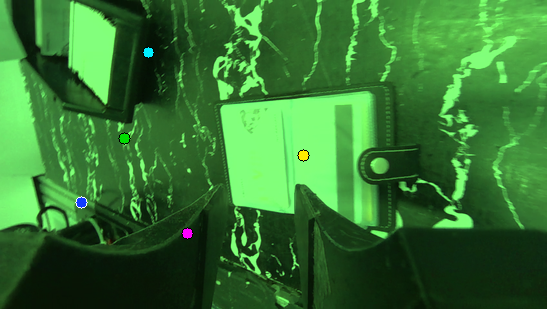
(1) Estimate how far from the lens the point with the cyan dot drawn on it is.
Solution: 314 mm
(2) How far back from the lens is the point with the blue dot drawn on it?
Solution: 533 mm
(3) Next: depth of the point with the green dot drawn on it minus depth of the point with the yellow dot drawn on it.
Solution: 170 mm
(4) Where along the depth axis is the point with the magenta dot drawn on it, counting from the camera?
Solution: 82 mm
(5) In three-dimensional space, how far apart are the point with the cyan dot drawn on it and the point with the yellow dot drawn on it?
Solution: 224 mm
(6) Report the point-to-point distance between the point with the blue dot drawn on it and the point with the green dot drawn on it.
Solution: 247 mm
